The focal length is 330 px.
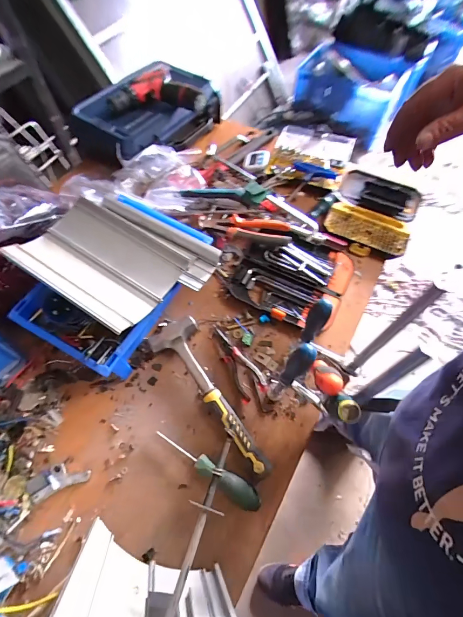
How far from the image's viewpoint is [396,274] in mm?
1463

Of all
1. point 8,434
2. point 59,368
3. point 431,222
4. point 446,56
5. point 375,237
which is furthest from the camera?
point 446,56

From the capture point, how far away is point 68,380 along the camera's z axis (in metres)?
0.57

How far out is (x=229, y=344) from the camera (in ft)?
1.97

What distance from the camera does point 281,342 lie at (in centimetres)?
61.4

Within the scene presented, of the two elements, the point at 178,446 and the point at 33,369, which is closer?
the point at 178,446

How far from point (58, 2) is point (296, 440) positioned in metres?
1.55

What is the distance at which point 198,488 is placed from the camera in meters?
0.50

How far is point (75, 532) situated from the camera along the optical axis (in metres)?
0.47

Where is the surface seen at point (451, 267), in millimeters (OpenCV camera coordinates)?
(996, -187, 1474)

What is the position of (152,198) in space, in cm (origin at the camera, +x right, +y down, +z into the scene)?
(-17.0, -23.7, 70.0)

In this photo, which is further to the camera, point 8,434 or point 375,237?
point 375,237

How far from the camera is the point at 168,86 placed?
759mm

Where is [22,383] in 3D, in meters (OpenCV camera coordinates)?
(-0.358, 0.128, 0.560)

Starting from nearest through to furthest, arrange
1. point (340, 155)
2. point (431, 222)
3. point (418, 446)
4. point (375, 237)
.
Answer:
point (418, 446), point (375, 237), point (340, 155), point (431, 222)

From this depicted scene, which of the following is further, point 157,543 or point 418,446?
point 157,543

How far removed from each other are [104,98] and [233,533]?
2.896ft

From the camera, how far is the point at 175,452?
1.724 feet

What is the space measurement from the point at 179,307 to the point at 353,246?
39.2 centimetres

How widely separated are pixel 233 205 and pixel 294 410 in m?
0.46

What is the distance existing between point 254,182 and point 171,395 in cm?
49.4

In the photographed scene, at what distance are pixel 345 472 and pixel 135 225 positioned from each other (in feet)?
3.39

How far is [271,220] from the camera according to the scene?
70.5cm
